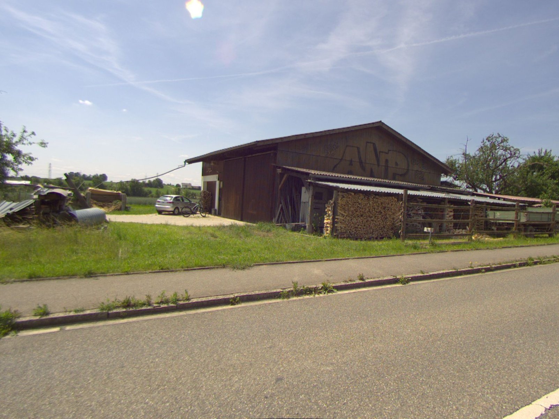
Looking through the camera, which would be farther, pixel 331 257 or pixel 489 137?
pixel 489 137

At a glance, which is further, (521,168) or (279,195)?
(521,168)

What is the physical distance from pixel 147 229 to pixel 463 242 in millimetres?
11258

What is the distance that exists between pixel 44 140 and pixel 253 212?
11.1 m

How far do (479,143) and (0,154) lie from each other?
3870cm

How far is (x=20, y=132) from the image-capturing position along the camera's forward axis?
1549 centimetres

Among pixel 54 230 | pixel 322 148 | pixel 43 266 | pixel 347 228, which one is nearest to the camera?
pixel 43 266

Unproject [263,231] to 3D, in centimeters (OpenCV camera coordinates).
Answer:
(-69, 92, 1502)

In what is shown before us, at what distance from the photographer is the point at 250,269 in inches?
263

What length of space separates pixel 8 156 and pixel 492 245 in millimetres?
20039

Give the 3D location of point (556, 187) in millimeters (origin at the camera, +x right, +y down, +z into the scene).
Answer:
(30278, -2317, 36514)

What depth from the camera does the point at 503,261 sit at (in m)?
9.34

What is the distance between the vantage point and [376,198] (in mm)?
15500

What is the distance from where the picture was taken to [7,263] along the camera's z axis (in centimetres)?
601

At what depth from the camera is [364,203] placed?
15188 millimetres

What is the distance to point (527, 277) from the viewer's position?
7753 millimetres

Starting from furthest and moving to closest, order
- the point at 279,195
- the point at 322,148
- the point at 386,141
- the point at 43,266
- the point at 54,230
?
1. the point at 386,141
2. the point at 322,148
3. the point at 279,195
4. the point at 54,230
5. the point at 43,266

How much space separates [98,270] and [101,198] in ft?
77.9

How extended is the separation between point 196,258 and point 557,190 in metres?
43.1

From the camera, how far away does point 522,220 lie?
51.3 ft

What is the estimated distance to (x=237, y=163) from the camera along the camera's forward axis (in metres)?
23.5

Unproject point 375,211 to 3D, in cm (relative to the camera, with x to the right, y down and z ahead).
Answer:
(442, 9, 1563)

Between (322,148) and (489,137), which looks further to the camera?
(489,137)
